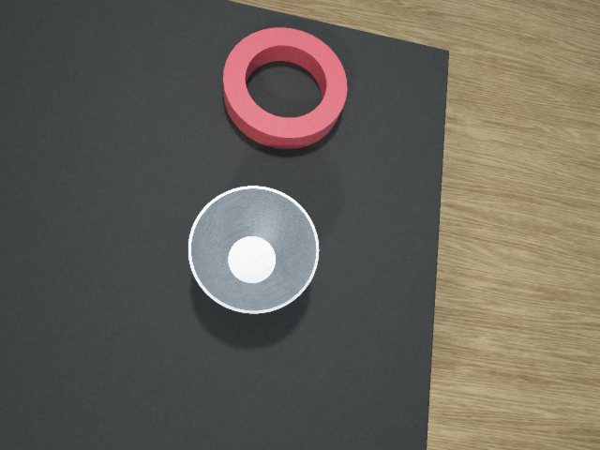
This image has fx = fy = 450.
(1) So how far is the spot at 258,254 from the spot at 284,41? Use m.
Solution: 0.205
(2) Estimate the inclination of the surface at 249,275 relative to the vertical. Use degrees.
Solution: 90
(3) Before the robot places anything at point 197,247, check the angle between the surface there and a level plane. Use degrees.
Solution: 69
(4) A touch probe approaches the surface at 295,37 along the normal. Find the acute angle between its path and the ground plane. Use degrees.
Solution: 90
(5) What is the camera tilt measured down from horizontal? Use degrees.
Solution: 73
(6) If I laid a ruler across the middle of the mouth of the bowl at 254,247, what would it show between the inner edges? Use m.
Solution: 0.095
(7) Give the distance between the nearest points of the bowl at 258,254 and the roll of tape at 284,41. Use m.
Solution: 0.066
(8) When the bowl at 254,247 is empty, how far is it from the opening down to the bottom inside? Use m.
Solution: 0.048
